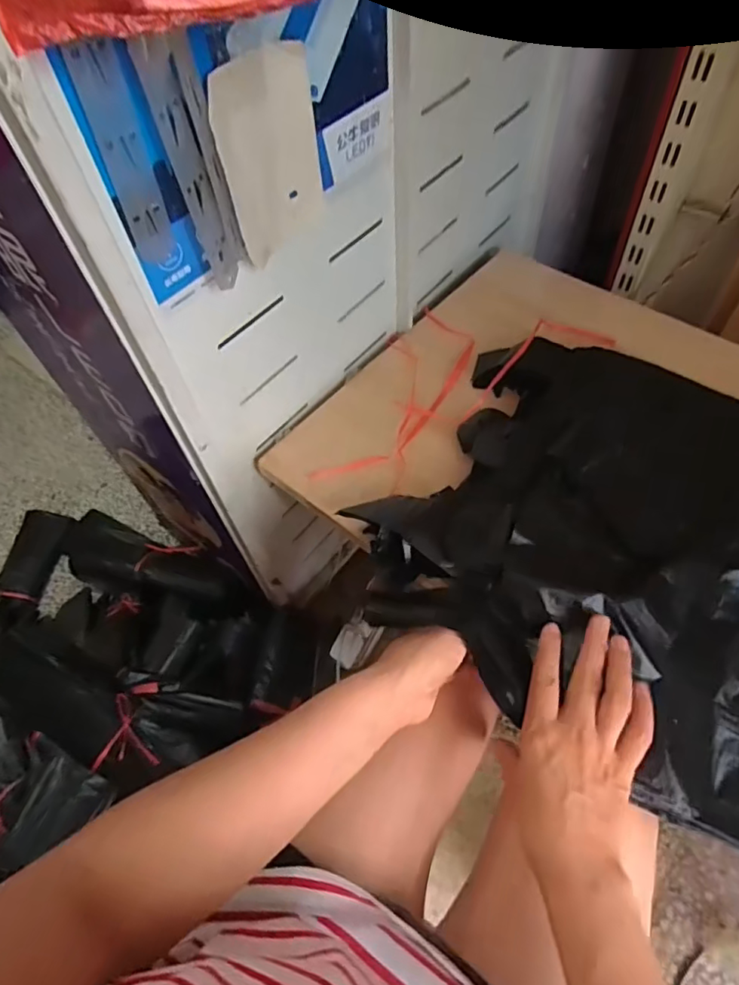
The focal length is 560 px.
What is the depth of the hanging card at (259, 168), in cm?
44.6
